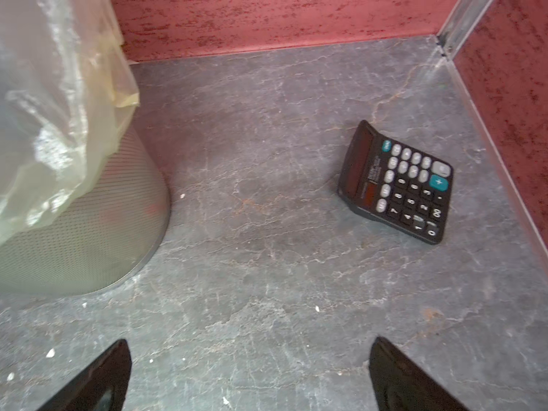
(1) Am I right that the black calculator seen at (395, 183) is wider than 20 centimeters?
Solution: No
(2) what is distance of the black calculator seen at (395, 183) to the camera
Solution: Close to 32.2 centimeters.
